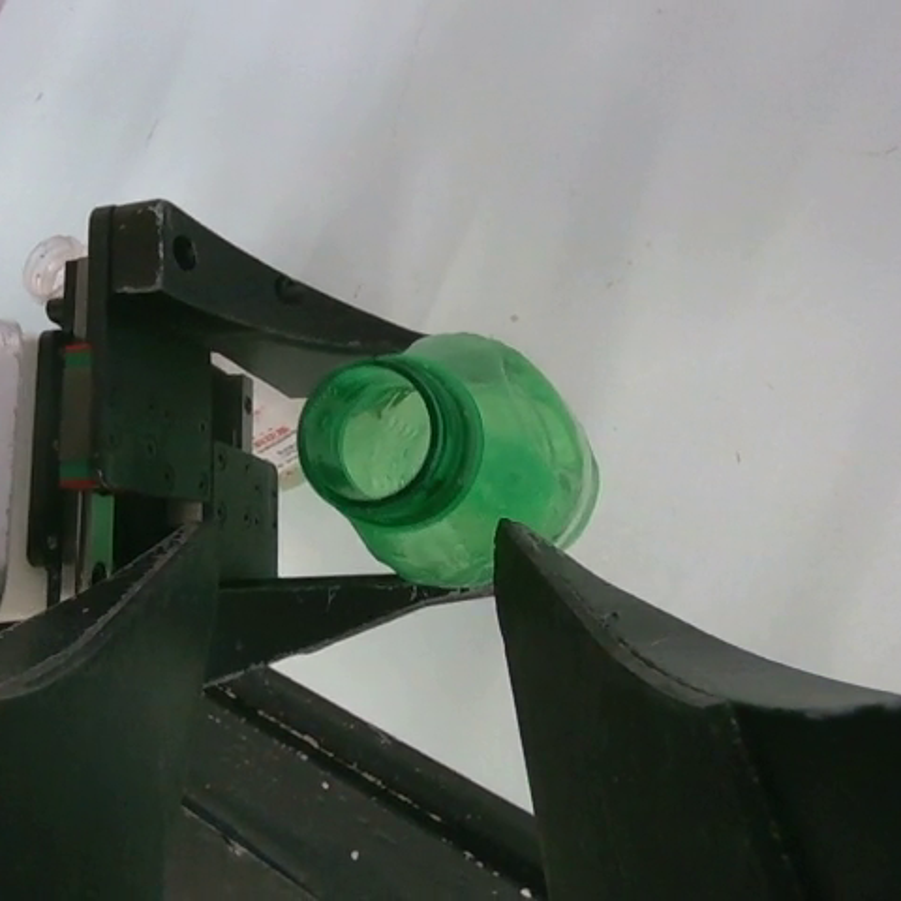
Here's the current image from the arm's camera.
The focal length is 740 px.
tool tip to the green bottle: 0.029 m
